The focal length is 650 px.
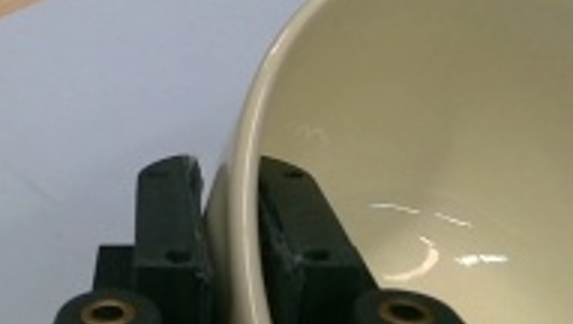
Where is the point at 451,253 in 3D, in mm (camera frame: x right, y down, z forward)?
(37, 22, 163)

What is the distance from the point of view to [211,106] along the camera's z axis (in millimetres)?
321

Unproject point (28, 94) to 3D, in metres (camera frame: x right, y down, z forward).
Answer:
(-0.130, -0.034, 0.312)

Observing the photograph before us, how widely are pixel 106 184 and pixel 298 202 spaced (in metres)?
0.21

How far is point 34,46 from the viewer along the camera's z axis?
0.34 metres

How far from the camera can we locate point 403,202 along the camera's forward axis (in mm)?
160

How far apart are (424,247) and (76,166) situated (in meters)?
0.17

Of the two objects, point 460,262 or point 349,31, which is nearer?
point 349,31

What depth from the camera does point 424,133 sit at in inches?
5.87

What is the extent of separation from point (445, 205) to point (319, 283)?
0.303ft

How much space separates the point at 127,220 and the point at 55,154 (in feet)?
0.17

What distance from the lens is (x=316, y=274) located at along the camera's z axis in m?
0.07

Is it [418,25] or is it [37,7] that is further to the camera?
[37,7]

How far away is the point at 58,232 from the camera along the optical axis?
25.9 centimetres

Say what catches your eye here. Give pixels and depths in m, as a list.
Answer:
- bowl (535, 220): 0.155 m

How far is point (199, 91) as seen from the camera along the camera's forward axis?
1.075 ft

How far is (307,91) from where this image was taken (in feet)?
0.42

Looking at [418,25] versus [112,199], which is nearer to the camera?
[418,25]
